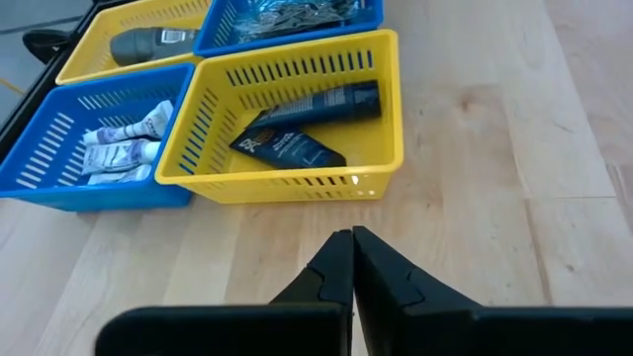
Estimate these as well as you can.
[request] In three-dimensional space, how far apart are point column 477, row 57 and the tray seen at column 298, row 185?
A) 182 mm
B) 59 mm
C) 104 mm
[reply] A
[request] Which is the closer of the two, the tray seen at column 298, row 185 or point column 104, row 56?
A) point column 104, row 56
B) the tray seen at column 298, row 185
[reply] B
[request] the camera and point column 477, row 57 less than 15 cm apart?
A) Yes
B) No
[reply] B
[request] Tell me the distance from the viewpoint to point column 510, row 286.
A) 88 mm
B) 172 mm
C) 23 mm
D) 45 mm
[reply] B
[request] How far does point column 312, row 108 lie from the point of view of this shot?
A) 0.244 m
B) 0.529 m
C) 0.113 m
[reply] A
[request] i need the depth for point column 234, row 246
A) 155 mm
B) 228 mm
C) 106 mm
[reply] B
